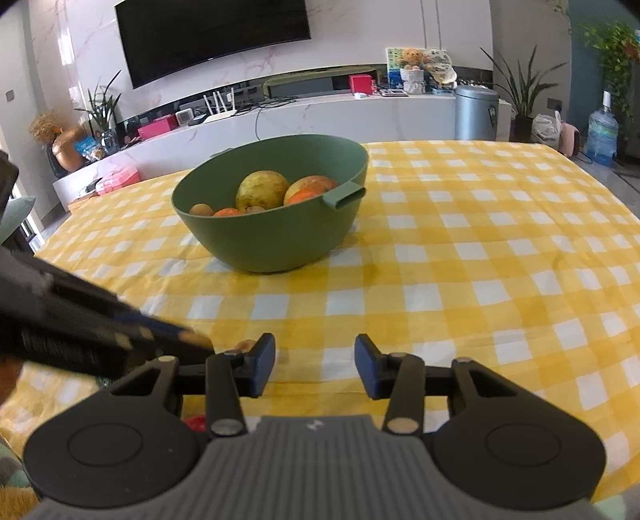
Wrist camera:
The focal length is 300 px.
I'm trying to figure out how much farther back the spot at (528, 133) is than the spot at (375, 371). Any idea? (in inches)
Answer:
About 53.9in
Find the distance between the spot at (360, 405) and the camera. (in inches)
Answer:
About 6.8in
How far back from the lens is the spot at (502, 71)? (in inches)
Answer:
About 54.3in
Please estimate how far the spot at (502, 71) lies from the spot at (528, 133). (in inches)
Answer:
About 17.9in
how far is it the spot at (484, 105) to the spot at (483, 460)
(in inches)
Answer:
About 65.5in
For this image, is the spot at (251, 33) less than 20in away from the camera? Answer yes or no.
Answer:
No
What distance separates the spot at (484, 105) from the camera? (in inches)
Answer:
About 46.8in
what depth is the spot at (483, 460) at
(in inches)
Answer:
About 1.7in
